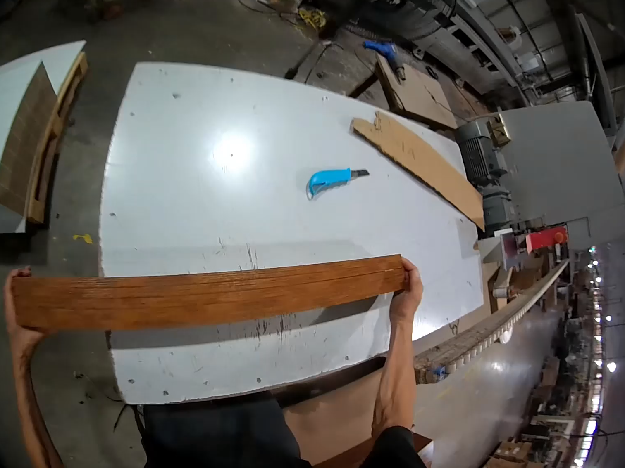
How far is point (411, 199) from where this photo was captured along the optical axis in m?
0.71

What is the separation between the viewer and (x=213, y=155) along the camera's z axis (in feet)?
1.50

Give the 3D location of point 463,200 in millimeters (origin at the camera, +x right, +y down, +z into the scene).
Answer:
(586, -130, 872)

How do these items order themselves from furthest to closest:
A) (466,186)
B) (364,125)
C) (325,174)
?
1. (466,186)
2. (364,125)
3. (325,174)

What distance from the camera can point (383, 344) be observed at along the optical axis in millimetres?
575

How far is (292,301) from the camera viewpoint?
1.334 feet

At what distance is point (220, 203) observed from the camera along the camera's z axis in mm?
442

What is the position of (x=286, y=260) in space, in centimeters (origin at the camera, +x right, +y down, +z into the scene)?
(-5.0, 5.1, 49.0)

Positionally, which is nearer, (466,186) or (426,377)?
(426,377)

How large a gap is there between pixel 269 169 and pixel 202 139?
152mm

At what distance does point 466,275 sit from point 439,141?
0.53 m

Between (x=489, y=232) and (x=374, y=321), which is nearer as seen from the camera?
(x=374, y=321)

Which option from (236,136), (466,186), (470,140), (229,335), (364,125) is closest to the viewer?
(229,335)

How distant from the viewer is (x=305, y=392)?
3.892 ft

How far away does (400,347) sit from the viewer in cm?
45.8

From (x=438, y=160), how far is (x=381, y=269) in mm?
547

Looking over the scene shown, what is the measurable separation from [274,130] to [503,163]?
114.7cm

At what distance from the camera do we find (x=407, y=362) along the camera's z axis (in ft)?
1.43

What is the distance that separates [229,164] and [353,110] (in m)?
0.40

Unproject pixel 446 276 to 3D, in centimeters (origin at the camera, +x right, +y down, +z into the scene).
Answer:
(44.1, 14.4, 75.9)

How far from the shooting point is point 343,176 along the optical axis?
584 millimetres

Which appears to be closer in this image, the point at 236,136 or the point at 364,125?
the point at 236,136

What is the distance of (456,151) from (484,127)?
0.35 metres
